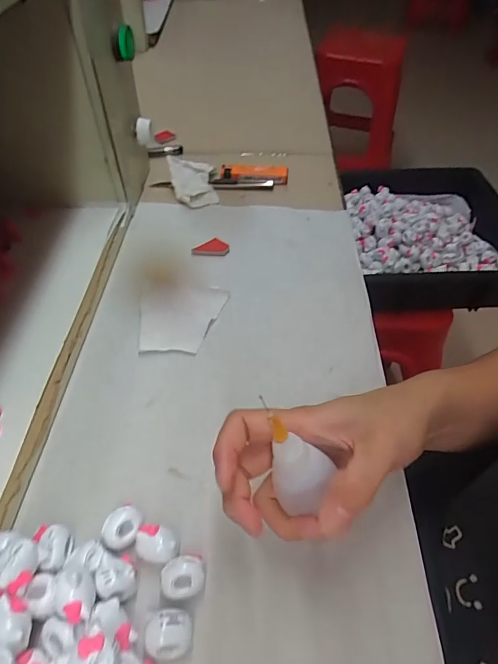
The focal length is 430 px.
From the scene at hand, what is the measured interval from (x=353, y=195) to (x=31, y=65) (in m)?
0.568

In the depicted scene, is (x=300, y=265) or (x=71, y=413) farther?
(x=300, y=265)

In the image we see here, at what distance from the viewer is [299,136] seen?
127.6cm

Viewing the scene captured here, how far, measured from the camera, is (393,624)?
0.229 meters

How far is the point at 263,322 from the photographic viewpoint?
14.69 inches

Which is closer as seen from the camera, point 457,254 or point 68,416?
point 68,416

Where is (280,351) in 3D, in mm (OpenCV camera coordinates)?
(26, 17, 354)

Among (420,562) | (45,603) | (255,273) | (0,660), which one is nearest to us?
(0,660)

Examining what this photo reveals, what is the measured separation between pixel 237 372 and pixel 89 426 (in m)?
0.118

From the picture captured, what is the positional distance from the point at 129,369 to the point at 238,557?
0.535 feet

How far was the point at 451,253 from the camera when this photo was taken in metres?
0.743

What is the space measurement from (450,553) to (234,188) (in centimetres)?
41.5

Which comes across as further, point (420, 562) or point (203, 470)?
point (203, 470)

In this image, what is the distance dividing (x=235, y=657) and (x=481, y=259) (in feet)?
2.454

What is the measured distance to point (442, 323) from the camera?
2.312 ft

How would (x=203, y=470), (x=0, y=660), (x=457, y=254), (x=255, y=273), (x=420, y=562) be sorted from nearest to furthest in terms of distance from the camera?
(x=0, y=660) → (x=420, y=562) → (x=203, y=470) → (x=255, y=273) → (x=457, y=254)

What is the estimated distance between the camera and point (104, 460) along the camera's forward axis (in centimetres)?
29.4

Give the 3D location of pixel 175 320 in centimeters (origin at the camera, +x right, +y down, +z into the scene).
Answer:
(-6.4, -1.0, 37.3)

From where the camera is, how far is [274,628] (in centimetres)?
23.4

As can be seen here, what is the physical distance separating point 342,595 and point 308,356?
0.561 ft

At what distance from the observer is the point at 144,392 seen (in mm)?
329

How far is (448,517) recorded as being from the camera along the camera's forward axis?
9.91 inches

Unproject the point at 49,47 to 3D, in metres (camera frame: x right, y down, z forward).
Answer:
(-0.171, -0.244, 0.370)
